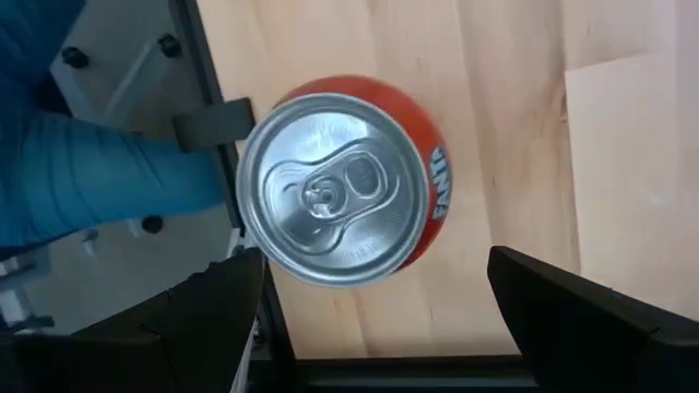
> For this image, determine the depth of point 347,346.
It's 9.9 inches away.
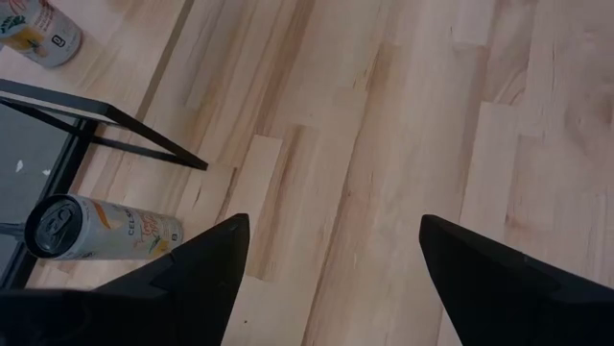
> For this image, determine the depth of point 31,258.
It's 16.5 inches away.
